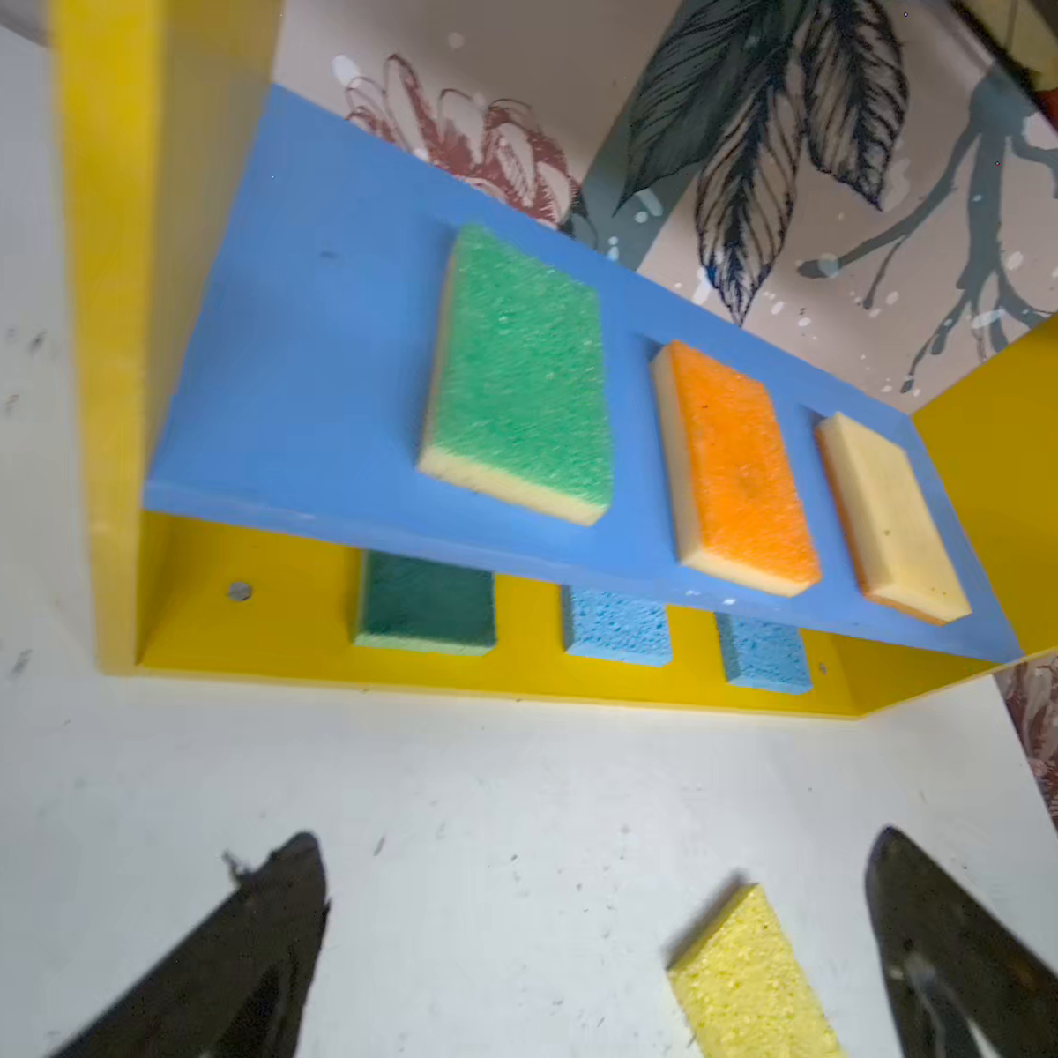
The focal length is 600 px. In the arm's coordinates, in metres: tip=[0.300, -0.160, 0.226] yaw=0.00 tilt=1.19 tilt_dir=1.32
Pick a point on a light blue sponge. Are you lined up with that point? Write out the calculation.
Light blue sponge: at (611, 626)
Going straight down, the gripper lands at: (291, 949)
Offset right in the picture: about 0.138 m
Offset up in the picture: about 0.159 m
Picture right, in the arm's axes = (cos(yaw), sin(yaw)) = (cos(0.00), sin(0.00)) = (1.000, 0.000)
Picture up, in the arm's axes = (-sin(yaw), cos(yaw)) = (0.000, 1.000)
Move = offset right * picture right + offset up * picture up = 0.138 * (1.000, 0.000) + 0.159 * (0.000, 1.000) = (0.138, 0.159) m
New position = tip + move = (0.300, -0.160) + (0.138, 0.159) = (0.438, -0.001) m
Length of the move = sqrt(0.138^2 + 0.159^2) = 0.211 m
Lined up (within 0.02 m)? 0.211 >= 0.02, so no
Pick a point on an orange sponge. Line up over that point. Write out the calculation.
Orange sponge: at (741, 526)
Going straight down, the gripper lands at: (291, 949)
Offset right in the picture: about 0.109 m
Offset up in the picture: about 0.135 m
Picture right, in the arm's axes = (cos(yaw), sin(yaw)) = (cos(0.00), sin(0.00)) = (1.000, 0.000)
Picture up, in the arm's axes = (-sin(yaw), cos(yaw)) = (0.000, 1.000)
Move = offset right * picture right + offset up * picture up = 0.109 * (1.000, 0.000) + 0.135 * (0.000, 1.000) = (0.109, 0.135) m
New position = tip + move = (0.300, -0.160) + (0.109, 0.135) = (0.409, -0.025) m
Length of the move = sqrt(0.109^2 + 0.135^2) = 0.174 m
Lined up before moving (within 0.02 m)? 0.174 >= 0.02, so no
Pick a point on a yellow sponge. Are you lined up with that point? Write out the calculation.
Yellow sponge: at (741, 986)
Going straight down, the gripper lands at: (291, 949)
Offset right in the picture: about 0.228 m
Offset up in the picture: about -0.011 m
Picture right, in the arm's axes = (cos(yaw), sin(yaw)) = (cos(0.00), sin(0.00)) = (1.000, 0.000)
Picture up, in the arm's axes = (-sin(yaw), cos(yaw)) = (0.000, 1.000)
Move = offset right * picture right + offset up * picture up = 0.228 * (1.000, 0.000) + (-0.011) * (0.000, 1.000) = (0.228, -0.011) m
New position = tip + move = (0.300, -0.160) + (0.228, -0.011) = (0.528, -0.171) m
Length of the move = sqrt(0.228^2 + (-0.011)^2) = 0.228 m
Lined up (within 0.02 m)? 0.228 >= 0.02, so no
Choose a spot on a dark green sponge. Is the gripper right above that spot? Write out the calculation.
Dark green sponge: at (429, 604)
Going straight down, the gripper lands at: (291, 949)
Offset right in the picture: about 0.021 m
Offset up in the picture: about 0.136 m
Picture right, in the arm's axes = (cos(yaw), sin(yaw)) = (cos(0.00), sin(0.00)) = (1.000, 0.000)
Picture up, in the arm's axes = (-sin(yaw), cos(yaw)) = (0.000, 1.000)
Move = offset right * picture right + offset up * picture up = 0.021 * (1.000, 0.000) + 0.136 * (0.000, 1.000) = (0.021, 0.136) m
New position = tip + move = (0.300, -0.160) + (0.021, 0.136) = (0.321, -0.024) m
Length of the move = sqrt(0.021^2 + 0.136^2) = 0.138 m
Lined up (within 0.02 m)? 0.138 >= 0.02, so no
